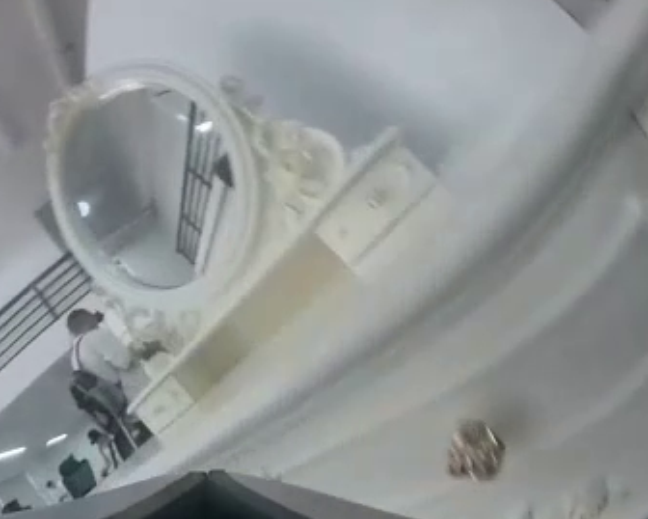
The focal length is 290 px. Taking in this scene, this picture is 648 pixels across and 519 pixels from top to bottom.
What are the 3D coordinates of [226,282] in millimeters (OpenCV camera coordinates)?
(-199, 44, 585)

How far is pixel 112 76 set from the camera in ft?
1.872

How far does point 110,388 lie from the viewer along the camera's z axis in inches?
48.56

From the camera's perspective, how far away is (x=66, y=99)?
0.561 meters

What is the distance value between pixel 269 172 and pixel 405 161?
0.830 ft

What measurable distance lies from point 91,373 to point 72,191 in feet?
3.928

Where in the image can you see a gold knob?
[477,452]

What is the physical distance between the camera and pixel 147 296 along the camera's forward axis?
615 mm

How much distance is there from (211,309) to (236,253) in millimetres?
144

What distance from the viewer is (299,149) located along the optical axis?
1.813ft

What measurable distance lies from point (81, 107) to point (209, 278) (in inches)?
23.53

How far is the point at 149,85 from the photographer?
1.963 ft

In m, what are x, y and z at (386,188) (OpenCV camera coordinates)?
(0.089, -0.100, 0.435)

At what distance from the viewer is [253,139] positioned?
0.557m

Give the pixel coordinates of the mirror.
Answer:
(135, 188)

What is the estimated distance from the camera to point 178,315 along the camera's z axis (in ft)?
2.000
